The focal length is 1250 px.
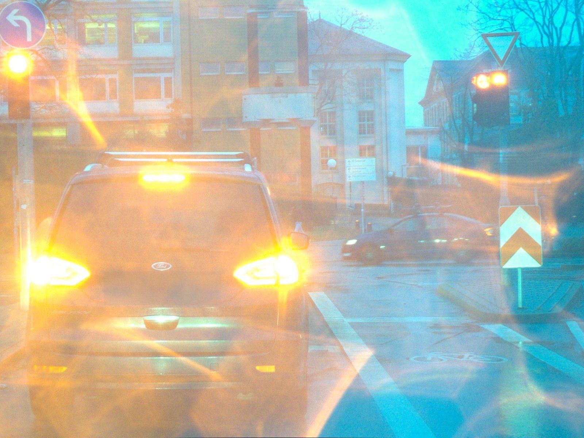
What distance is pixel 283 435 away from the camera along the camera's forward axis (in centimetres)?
750

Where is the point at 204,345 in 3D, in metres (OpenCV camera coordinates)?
(-0.53, 0.76, 7.57)

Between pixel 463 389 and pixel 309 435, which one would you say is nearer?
pixel 309 435

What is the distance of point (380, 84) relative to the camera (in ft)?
61.1

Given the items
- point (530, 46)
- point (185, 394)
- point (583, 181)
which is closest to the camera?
point (185, 394)

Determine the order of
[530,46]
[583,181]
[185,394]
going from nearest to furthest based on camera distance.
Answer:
[185,394] < [583,181] < [530,46]

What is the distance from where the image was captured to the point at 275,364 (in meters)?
7.51

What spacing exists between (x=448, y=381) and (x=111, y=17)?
6.09m

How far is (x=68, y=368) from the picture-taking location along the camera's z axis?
24.7 feet

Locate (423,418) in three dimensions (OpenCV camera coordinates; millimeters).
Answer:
(1602, 2423, 15297)

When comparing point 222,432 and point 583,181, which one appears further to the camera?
point 583,181

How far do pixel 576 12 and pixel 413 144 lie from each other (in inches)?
97.7

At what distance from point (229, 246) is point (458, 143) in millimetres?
8244

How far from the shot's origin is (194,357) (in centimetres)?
751

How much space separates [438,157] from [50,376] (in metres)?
8.85

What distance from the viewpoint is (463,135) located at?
15397 mm

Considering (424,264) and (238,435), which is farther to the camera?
(424,264)

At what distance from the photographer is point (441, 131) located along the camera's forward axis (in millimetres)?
15440

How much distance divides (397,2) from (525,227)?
15.5ft

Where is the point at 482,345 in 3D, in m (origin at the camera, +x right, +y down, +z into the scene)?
(2.32, 1.52, 15.30)

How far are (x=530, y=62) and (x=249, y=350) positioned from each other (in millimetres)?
11805

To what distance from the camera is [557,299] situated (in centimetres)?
1521

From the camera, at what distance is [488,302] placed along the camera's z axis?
15.3 m
